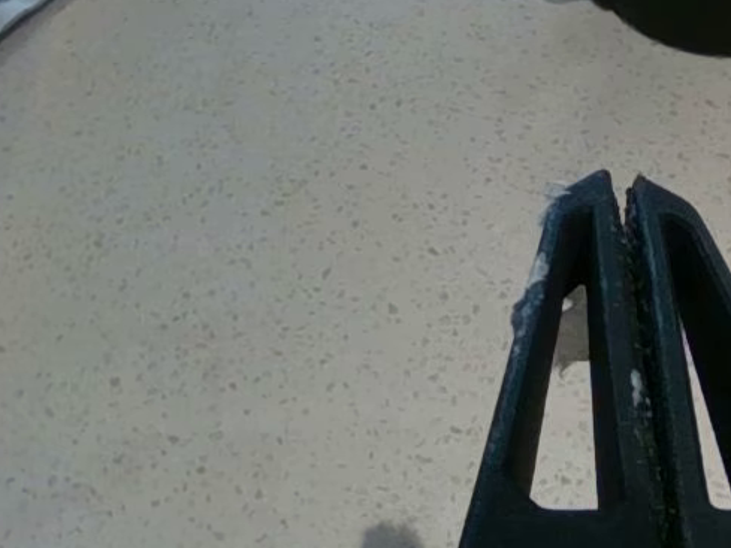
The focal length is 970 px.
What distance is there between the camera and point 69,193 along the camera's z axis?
0.478 metres

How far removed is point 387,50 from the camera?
50.2cm

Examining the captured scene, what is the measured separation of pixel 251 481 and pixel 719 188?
0.242m

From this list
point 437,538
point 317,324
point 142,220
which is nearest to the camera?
point 437,538

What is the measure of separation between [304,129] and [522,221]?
0.392 ft

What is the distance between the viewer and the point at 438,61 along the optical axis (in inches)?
19.38

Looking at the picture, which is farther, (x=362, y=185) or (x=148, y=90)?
(x=148, y=90)

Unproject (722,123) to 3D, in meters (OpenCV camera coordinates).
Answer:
(0.173, -0.074, 0.447)

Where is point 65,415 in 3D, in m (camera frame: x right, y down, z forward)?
(-0.119, 0.057, 0.418)

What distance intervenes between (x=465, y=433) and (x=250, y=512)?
8.7 cm

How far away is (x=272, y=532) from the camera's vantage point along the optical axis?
0.378 metres

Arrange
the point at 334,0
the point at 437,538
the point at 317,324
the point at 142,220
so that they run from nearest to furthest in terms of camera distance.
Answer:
the point at 437,538, the point at 317,324, the point at 142,220, the point at 334,0

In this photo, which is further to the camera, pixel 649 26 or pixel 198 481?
pixel 649 26

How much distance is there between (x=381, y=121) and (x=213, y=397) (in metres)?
0.157

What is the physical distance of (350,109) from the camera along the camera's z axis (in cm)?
48.2

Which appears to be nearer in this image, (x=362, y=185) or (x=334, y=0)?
(x=362, y=185)

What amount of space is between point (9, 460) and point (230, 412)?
87 mm

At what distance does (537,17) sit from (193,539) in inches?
12.05

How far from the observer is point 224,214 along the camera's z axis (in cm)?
45.9

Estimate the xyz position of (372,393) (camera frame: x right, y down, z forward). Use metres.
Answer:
(0.005, 0.048, 0.401)

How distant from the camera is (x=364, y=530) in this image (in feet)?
1.221

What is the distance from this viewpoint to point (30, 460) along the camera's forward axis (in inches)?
16.14

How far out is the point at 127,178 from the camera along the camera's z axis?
47.7 cm
